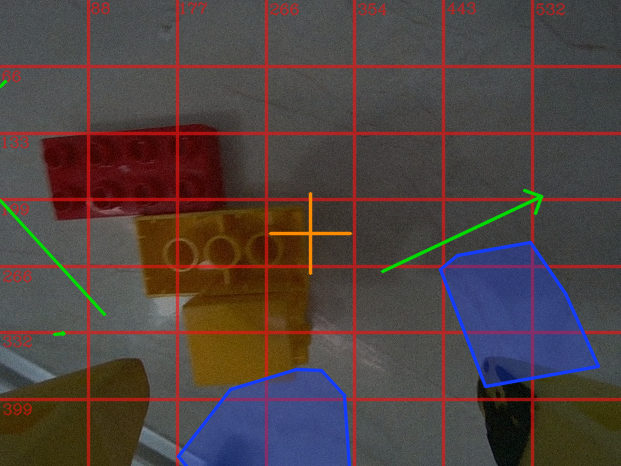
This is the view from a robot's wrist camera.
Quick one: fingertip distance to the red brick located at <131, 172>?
10.1 cm away.
